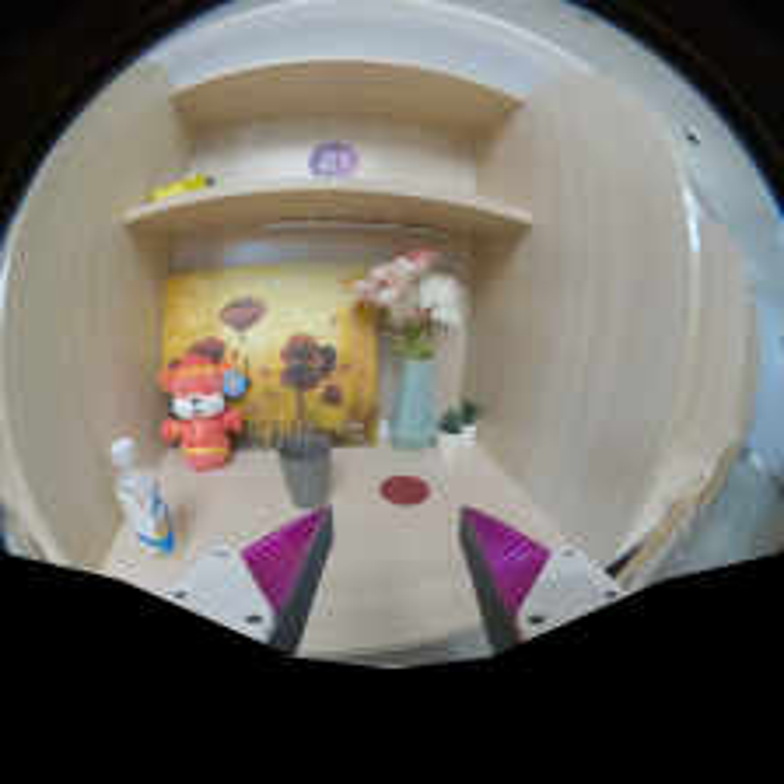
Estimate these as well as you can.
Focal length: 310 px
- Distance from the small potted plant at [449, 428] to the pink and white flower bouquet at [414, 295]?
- 29.8 cm
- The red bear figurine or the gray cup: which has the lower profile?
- the gray cup
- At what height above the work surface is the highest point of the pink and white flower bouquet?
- 41.1 cm
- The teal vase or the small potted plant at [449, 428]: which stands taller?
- the teal vase
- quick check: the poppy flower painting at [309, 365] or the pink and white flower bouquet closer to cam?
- the pink and white flower bouquet
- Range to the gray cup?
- 50.6 cm
